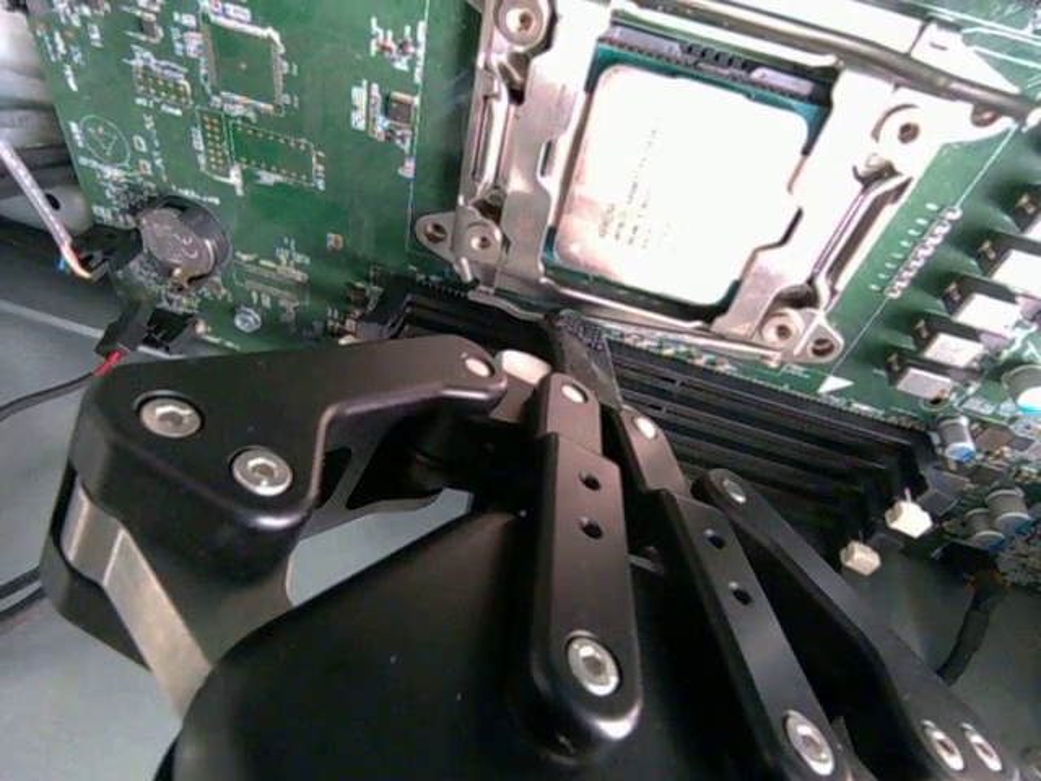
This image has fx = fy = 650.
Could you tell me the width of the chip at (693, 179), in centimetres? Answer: 4.4 cm
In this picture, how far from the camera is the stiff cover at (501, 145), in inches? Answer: 5.0 in
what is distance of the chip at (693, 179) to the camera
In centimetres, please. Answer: 12.2 cm
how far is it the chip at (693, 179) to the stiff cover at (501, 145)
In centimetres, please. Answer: 3.8 cm
